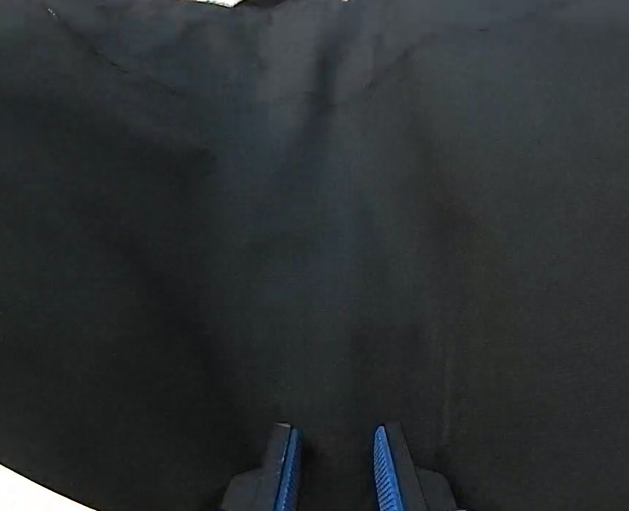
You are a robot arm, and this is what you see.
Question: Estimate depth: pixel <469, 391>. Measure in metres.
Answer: I'd estimate 0.126 m.

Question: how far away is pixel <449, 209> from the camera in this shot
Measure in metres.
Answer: About 0.155 m from the camera.

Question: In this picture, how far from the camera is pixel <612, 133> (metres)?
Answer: Pixel <612, 133> sits about 0.132 m away.

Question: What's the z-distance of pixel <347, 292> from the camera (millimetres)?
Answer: That's 161 mm.

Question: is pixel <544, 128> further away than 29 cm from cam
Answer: No.

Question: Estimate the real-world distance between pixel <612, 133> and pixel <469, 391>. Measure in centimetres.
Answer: Around 10.7 cm, point to point.

